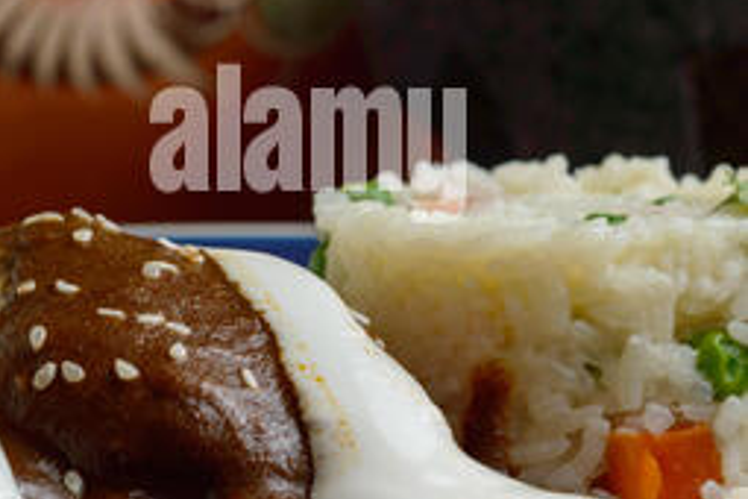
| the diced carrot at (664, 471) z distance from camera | 46.8 cm |
